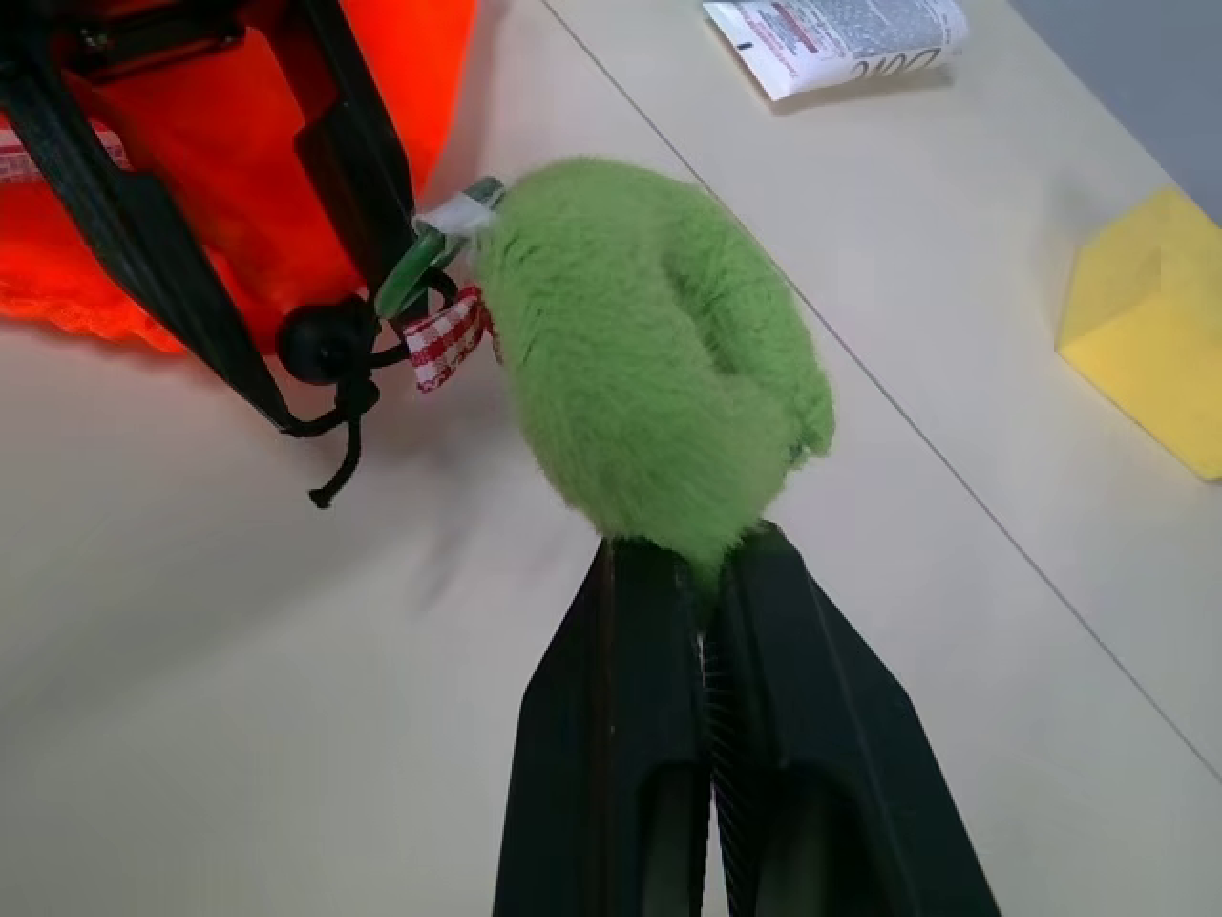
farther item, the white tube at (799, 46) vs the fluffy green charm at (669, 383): white tube
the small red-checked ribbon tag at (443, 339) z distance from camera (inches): 5.4
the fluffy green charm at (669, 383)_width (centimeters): 4.7
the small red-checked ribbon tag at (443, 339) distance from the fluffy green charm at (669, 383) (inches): 2.7
